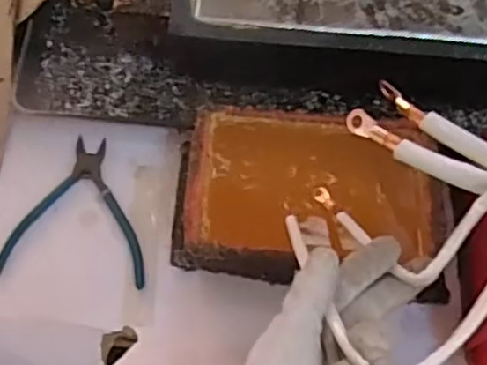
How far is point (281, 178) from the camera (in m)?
0.537
